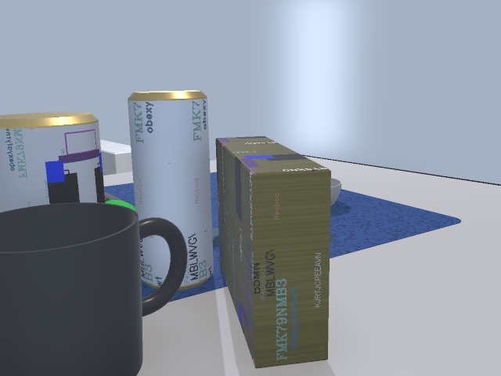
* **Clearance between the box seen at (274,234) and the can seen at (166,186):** 0.7 cm
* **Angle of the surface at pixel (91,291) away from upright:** 2 degrees
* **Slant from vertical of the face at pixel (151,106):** 0 degrees
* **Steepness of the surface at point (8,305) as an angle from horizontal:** 88 degrees
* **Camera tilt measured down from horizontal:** 12 degrees
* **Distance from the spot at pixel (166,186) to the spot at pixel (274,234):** 11.2 cm
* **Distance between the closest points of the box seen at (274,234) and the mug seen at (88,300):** 2.8 cm
